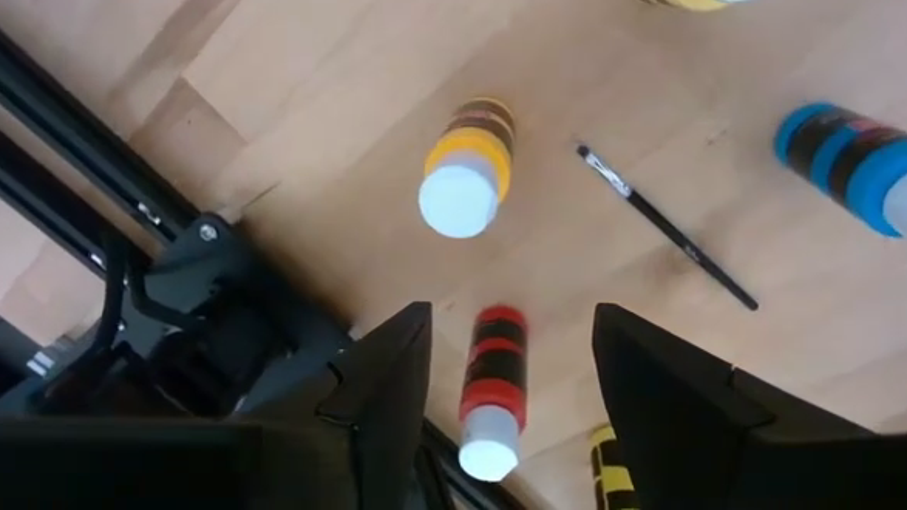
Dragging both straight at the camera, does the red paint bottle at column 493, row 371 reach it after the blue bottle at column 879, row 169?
yes

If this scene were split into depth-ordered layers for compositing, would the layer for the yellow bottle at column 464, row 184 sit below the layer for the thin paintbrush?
no

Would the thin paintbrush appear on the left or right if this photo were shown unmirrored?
right

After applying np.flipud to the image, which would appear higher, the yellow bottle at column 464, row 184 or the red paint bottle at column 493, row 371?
the red paint bottle

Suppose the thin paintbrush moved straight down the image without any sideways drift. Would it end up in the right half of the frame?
yes

